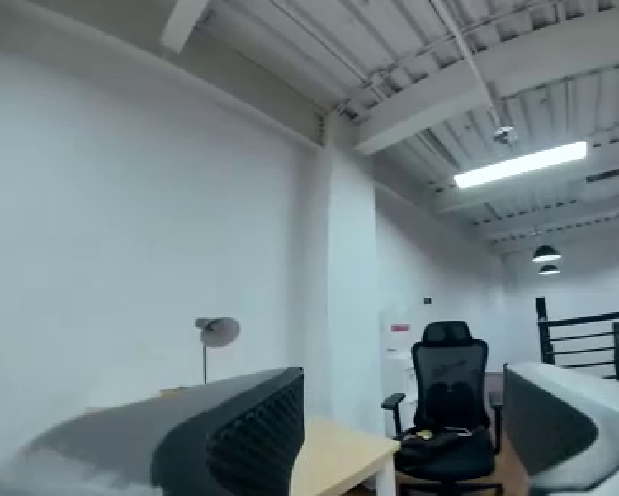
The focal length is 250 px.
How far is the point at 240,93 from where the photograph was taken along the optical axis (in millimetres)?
1643

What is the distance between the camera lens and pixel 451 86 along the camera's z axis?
130.7 centimetres

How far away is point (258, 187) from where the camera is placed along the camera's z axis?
5.733ft

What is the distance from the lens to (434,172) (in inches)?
104.08

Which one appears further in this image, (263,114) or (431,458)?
(263,114)

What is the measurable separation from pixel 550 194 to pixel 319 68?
3.44 meters

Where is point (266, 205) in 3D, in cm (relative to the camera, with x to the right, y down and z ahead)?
(-29.7, -28.3, 176.4)

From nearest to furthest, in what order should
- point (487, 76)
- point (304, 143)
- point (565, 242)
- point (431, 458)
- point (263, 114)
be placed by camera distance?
point (431, 458)
point (487, 76)
point (263, 114)
point (304, 143)
point (565, 242)

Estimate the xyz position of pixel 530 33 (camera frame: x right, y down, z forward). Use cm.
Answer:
(125.0, -139.9, 84.9)

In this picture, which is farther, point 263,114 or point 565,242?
point 565,242

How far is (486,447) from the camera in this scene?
0.85 m

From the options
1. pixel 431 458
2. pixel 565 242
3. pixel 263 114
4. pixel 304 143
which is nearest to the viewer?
pixel 431 458

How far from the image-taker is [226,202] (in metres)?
1.61

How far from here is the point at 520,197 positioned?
2.68 m

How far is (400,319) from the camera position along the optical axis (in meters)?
2.00

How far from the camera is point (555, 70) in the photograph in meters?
0.78

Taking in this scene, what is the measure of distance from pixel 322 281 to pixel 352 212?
59.3cm

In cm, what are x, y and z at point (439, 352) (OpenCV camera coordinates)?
(77.3, 67.7, 135.2)

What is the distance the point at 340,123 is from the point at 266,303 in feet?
5.05

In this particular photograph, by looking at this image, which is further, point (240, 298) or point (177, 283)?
point (240, 298)

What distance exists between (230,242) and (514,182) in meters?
2.92

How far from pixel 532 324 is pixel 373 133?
4333 mm

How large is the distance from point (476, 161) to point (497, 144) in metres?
0.35
